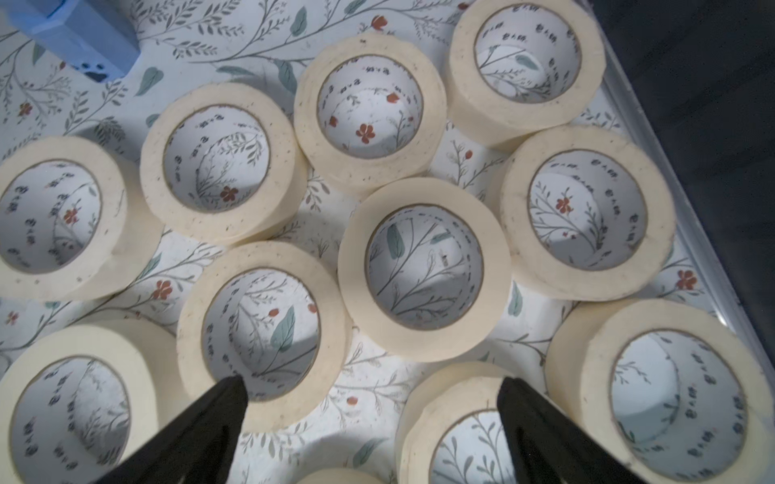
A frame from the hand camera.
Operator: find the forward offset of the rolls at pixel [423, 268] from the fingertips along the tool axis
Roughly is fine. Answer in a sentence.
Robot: The remaining forward travel before the fingers are even with the rolls at pixel [423, 268] is 127 mm.
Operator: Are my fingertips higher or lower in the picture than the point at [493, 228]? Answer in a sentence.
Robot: The fingertips are lower in the picture.
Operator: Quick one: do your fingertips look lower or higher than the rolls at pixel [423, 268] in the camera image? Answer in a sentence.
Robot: The fingertips are lower in the camera image.
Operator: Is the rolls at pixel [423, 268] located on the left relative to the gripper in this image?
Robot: no
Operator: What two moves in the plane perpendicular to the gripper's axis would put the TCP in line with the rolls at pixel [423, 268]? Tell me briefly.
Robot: Go 36 mm right and 32 mm down.
